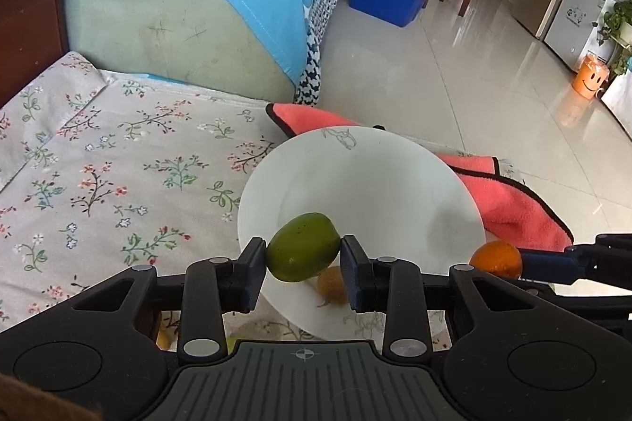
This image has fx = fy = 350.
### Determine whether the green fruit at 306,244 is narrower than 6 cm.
Yes.

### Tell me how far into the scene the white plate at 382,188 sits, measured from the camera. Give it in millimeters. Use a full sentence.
From the lens, the white plate at 382,188 is about 310 mm away.

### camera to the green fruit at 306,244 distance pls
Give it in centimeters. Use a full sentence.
From where the picture was taken, the green fruit at 306,244 is about 13.9 cm away.

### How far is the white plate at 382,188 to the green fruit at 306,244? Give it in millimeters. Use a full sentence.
The vector from the white plate at 382,188 to the green fruit at 306,244 has a length of 184 mm.

